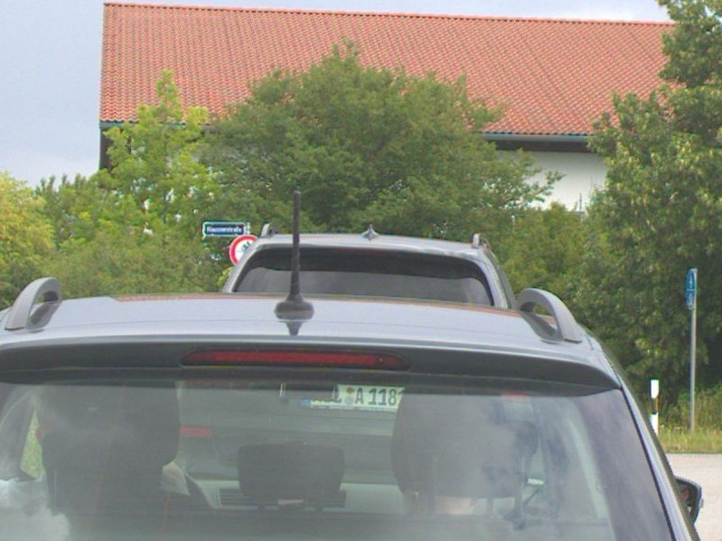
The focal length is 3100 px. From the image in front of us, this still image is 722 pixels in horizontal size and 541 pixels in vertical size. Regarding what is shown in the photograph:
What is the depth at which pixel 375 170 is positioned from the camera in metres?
58.1

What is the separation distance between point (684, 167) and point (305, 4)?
2852cm

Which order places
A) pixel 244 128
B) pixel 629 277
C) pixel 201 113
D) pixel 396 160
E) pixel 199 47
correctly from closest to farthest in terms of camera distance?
pixel 629 277 → pixel 396 160 → pixel 201 113 → pixel 244 128 → pixel 199 47

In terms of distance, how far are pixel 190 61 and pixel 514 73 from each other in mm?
7740

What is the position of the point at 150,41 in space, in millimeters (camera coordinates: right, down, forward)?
(-5131, -5543, 75530)

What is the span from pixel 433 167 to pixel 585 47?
20214 mm

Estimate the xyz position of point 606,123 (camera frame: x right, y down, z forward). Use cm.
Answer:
(543, -323, 6840)

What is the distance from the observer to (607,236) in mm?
58746

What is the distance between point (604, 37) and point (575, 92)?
720 centimetres

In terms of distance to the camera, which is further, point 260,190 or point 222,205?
point 222,205

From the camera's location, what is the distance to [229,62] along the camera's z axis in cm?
7353

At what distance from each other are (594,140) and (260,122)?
1182cm

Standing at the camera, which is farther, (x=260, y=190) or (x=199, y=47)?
(x=199, y=47)

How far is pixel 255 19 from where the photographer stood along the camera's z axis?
259 feet

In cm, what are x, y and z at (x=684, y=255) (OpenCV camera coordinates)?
(539, -26, 5166)

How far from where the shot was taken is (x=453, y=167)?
5882cm

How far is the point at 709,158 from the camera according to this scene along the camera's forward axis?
50.7 metres

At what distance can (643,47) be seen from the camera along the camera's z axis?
77887 mm

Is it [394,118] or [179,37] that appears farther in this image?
[179,37]

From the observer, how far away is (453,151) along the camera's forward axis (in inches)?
2288

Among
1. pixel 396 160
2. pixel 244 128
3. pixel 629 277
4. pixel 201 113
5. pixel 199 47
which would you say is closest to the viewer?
pixel 629 277

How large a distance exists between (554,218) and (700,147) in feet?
47.3

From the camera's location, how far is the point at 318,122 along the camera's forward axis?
192 feet
